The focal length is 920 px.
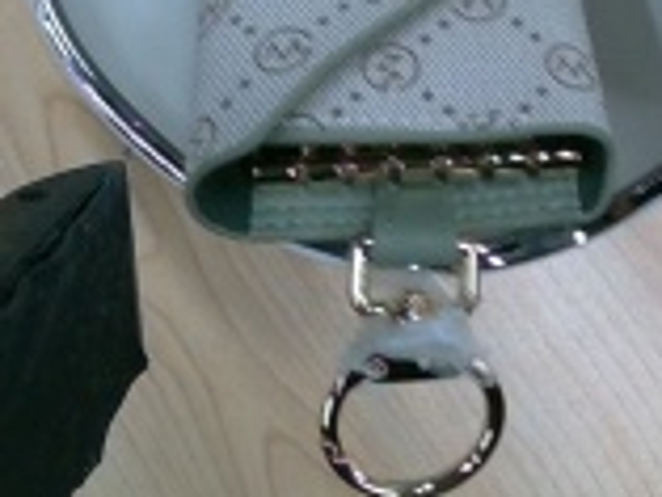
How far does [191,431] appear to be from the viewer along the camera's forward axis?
0.23 meters

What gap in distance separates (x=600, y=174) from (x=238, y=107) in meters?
0.05

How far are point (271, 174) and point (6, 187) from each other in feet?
0.34

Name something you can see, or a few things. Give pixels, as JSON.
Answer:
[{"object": "metal key ring", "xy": [411, 419]}]

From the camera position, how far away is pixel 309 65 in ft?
0.41

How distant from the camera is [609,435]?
0.791 ft

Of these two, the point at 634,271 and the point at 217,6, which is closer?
the point at 217,6

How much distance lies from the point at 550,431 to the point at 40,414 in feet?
0.60

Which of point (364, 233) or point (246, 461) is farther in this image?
point (246, 461)

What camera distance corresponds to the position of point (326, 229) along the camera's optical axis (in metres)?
0.14

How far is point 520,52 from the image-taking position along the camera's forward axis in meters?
0.13

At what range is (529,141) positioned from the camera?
13.4cm

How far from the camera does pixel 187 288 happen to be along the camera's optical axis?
0.23 metres

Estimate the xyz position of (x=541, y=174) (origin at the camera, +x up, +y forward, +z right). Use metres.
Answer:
(0.011, 0.137, 0.032)

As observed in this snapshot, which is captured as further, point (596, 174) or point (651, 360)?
point (651, 360)

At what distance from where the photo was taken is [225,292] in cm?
22.8

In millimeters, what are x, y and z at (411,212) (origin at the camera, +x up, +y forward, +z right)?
(5, 136, 12)

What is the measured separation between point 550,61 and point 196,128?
0.05 metres
